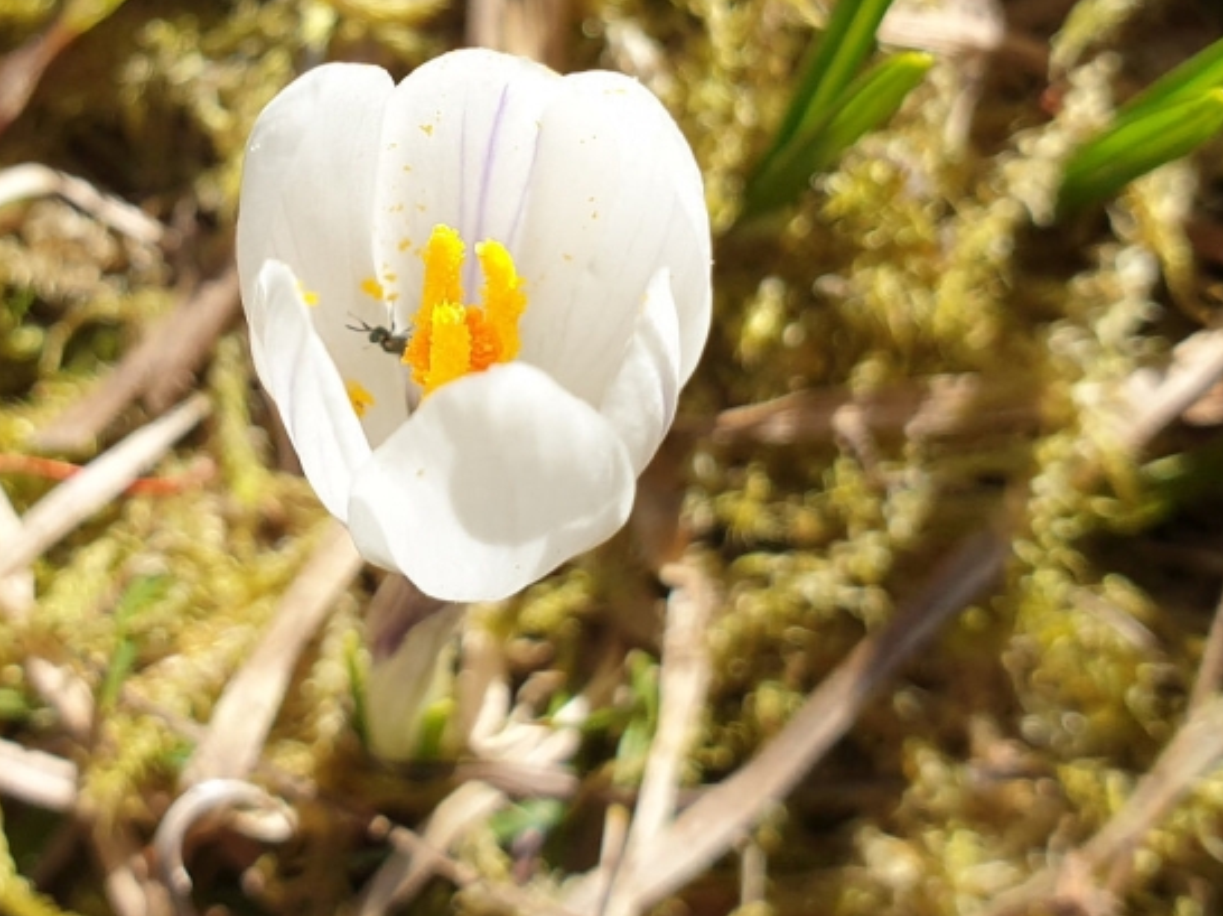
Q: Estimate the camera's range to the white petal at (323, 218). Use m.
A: About 0.128 meters from the camera.
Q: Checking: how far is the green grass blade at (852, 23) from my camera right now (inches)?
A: 5.8 inches or so.
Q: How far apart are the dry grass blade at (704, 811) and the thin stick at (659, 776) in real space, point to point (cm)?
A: Roughly 0.5 centimeters.
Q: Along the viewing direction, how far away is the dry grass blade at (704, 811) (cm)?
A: 15.6 centimeters.
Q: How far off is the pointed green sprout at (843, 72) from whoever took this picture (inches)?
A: I'd say 5.9 inches.
